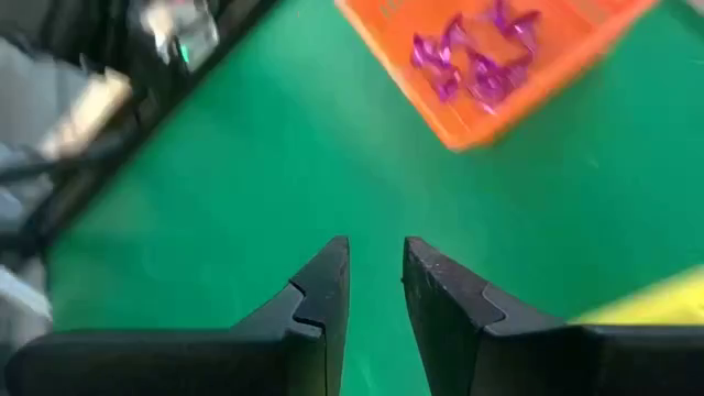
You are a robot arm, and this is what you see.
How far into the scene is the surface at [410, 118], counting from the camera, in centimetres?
Approx. 26.2 centimetres

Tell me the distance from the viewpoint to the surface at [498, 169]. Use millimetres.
Approx. 225 millimetres

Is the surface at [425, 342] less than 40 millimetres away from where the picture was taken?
No

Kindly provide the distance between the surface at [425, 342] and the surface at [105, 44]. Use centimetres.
Approx. 39.0 centimetres

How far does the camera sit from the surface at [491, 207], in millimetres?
Approx. 224 millimetres

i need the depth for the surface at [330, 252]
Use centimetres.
Approx. 9.2 centimetres

